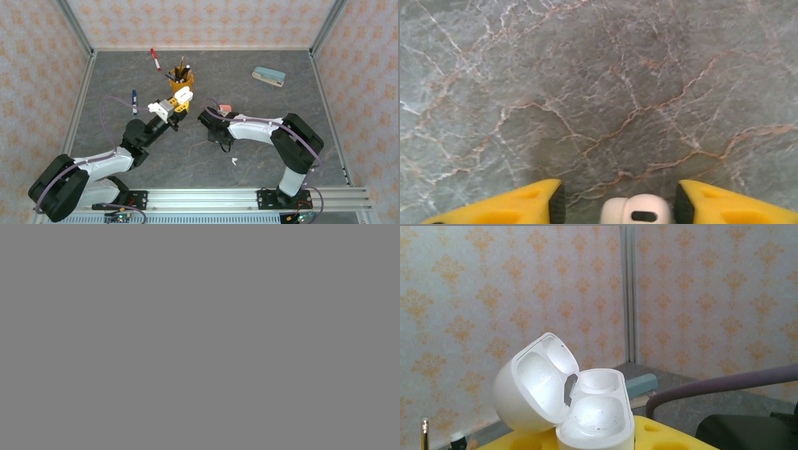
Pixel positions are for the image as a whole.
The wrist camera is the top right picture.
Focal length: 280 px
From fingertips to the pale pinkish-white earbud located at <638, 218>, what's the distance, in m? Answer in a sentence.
The gap from the gripper tips to the pale pinkish-white earbud located at <638, 218> is around 0.01 m.
